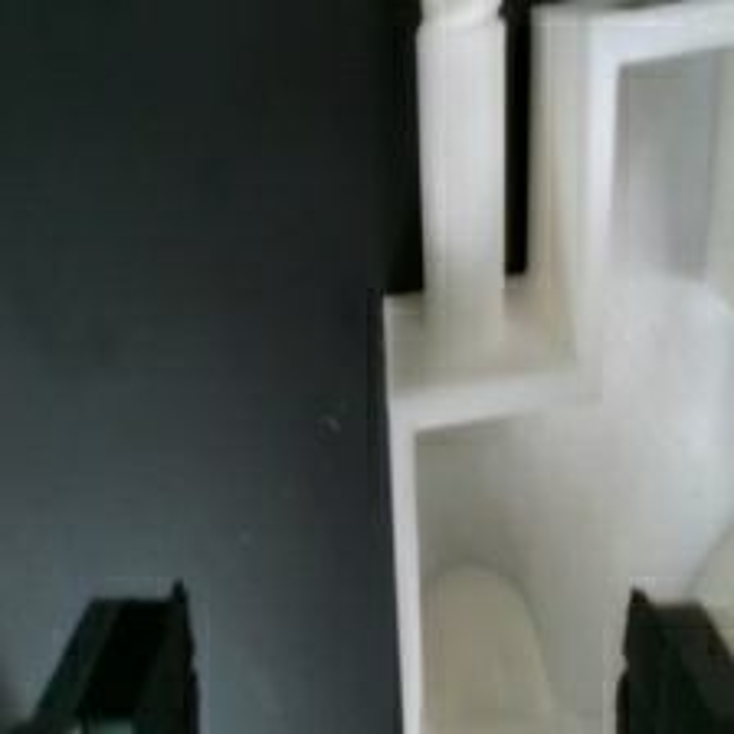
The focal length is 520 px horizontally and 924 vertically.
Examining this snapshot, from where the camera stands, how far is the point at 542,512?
12.0 centimetres

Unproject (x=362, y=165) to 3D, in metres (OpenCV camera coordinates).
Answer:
(-0.002, -0.022, 0.104)

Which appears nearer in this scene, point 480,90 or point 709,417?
point 480,90

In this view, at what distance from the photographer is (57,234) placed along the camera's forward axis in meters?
0.107

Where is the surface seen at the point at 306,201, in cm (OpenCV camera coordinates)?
(-1.3, -1.8, 10.6)

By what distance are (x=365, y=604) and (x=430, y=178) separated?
61 mm

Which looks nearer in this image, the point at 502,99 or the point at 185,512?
the point at 502,99

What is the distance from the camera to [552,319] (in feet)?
0.331

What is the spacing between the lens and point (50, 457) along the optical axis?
117 millimetres

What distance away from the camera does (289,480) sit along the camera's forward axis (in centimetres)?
11.9

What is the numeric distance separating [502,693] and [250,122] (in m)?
0.081

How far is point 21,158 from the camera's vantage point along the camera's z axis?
0.104 metres

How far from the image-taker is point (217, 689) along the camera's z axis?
0.131 m

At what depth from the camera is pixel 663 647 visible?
73 millimetres

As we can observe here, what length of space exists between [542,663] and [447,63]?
0.281 feet

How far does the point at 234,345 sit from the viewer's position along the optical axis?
11.2cm

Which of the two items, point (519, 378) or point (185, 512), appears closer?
point (519, 378)

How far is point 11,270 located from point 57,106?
0.076 feet

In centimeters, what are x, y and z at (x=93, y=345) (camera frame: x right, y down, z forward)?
(-6.0, -0.2, 11.2)

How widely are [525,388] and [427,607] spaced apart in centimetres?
4.7

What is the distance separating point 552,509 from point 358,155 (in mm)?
63
